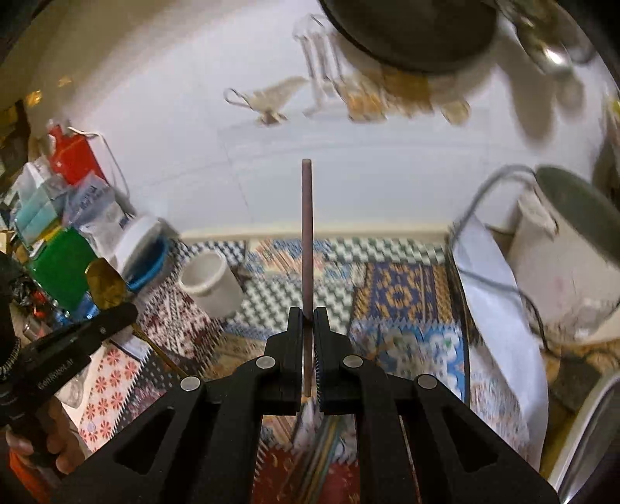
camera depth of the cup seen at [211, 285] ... 0.345 m.
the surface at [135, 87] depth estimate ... 0.291 m.
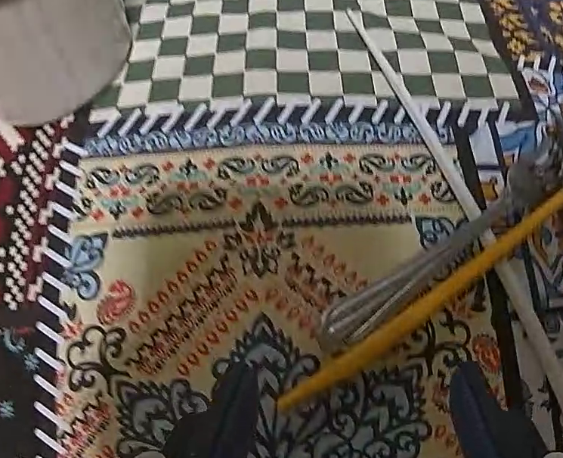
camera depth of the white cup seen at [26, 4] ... 0.139 m.
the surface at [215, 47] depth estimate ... 0.217 m.
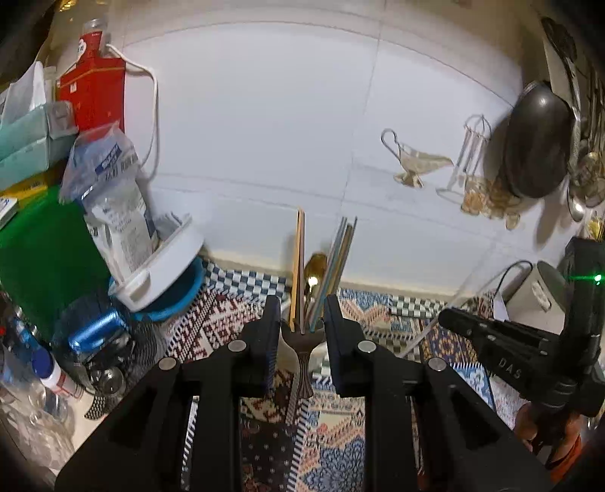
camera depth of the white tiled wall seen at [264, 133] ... 0.315 m.
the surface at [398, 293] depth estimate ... 0.463 m.
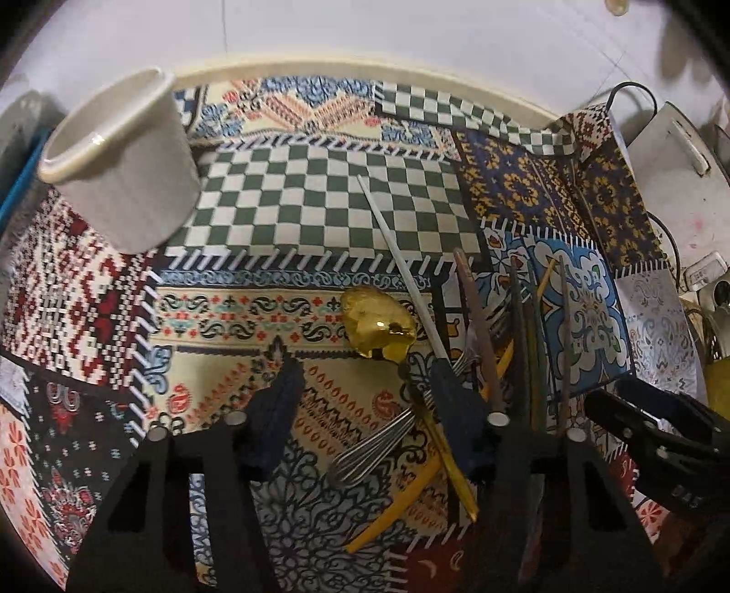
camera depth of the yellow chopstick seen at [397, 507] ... 0.105 m.
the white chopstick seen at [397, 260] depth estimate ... 0.165 m.
